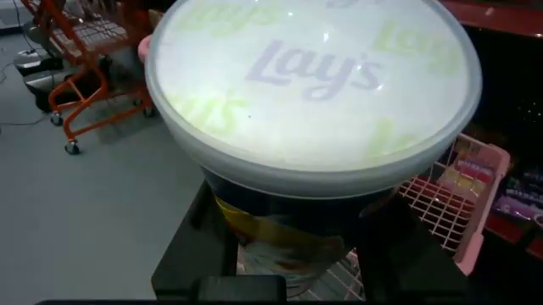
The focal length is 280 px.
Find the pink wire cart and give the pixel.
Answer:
[484,212]

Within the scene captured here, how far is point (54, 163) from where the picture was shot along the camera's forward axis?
1583mm

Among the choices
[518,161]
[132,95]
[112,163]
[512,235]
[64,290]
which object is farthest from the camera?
[132,95]

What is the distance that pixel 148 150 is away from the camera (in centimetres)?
161.4

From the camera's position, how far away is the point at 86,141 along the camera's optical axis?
1709 mm

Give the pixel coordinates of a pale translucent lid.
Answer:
[310,81]

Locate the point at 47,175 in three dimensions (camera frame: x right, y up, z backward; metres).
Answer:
(-1.240, -0.118, -1.509)

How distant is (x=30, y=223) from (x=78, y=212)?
8.16 inches

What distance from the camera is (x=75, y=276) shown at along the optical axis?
106.4 cm

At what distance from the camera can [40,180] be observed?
1.49 m

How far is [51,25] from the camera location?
1.45m

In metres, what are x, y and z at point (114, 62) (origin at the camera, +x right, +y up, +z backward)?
(-1.302, 0.762, -2.268)

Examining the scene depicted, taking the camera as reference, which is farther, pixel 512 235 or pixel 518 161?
pixel 518 161

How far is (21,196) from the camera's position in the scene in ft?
4.59

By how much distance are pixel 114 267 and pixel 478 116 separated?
4.556 ft

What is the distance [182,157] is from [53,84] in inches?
48.55

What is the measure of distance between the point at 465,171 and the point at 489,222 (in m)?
0.13

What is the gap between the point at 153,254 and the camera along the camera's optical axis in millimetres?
1116

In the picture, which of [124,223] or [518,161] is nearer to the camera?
[518,161]
